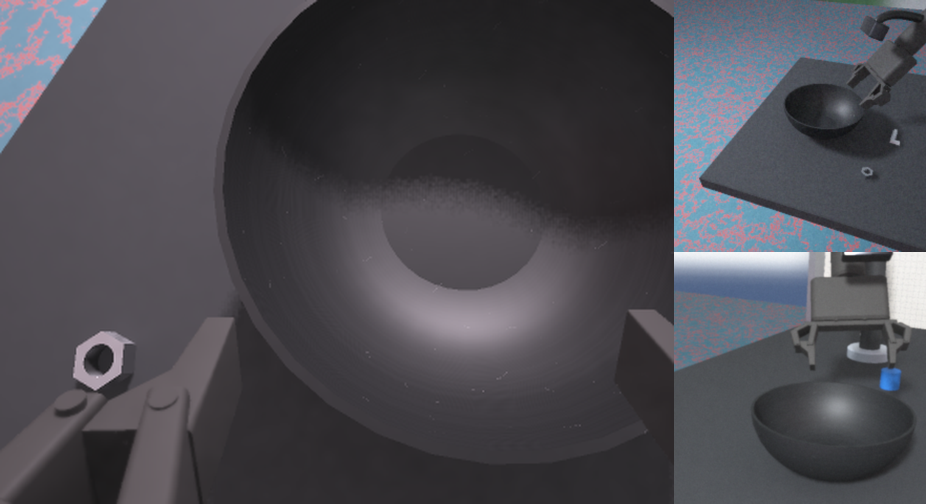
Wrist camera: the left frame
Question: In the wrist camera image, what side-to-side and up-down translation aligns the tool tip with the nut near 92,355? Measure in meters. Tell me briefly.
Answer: Go 0.124 m left and 0.061 m down.

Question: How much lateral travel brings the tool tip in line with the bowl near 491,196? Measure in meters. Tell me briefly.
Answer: Maybe 0.042 m right.

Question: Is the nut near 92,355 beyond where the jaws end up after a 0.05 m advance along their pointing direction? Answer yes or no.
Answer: yes

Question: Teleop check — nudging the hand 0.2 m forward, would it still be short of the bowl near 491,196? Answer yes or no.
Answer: no

